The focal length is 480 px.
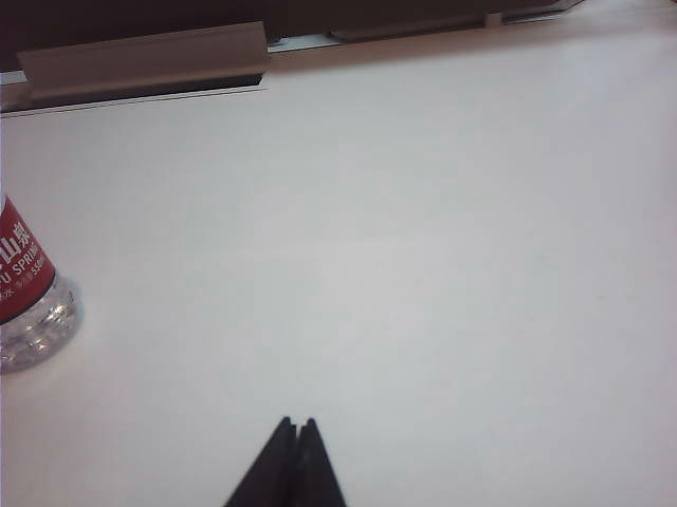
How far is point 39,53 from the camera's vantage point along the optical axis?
0.696 metres

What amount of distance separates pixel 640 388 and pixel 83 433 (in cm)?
26.9

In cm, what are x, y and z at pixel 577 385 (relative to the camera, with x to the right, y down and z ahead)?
(10.9, 6.3, 22.8)

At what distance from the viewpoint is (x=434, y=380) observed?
0.239 m

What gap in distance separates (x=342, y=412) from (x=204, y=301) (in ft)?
0.408

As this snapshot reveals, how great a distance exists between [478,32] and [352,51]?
7.02 inches

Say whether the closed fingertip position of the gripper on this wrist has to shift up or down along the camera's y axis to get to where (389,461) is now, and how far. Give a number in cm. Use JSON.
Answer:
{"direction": "down", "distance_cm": 5.4}

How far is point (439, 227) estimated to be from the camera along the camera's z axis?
13.25 inches

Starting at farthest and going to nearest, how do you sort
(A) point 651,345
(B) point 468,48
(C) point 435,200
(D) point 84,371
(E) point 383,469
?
(B) point 468,48 → (C) point 435,200 → (D) point 84,371 → (A) point 651,345 → (E) point 383,469

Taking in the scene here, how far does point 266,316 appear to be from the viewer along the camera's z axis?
0.290m

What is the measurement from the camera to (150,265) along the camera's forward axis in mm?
344

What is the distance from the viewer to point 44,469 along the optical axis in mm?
228

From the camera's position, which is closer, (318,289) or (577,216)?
(318,289)

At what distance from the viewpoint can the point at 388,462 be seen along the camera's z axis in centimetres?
21.0

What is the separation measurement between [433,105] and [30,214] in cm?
39.7

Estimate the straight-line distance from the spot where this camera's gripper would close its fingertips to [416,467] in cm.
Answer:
13.0

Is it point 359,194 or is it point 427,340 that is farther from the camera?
point 359,194

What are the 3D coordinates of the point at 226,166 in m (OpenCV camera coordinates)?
(-0.110, -0.081, 0.452)

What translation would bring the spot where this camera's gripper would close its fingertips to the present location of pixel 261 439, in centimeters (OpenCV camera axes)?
(-3.0, 5.1, 13.0)

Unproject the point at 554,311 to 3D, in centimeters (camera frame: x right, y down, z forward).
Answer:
(11.5, 3.2, 26.5)

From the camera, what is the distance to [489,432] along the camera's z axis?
0.706 ft

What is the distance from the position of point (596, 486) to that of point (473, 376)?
0.220 feet

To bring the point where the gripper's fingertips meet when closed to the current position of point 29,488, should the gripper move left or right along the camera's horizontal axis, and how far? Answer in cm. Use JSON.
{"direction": "left", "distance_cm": 13.7}

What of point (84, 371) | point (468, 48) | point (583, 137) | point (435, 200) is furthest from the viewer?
point (468, 48)

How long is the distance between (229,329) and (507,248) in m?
0.181

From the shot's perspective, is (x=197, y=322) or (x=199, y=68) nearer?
(x=197, y=322)

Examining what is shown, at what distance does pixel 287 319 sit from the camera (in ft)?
0.935
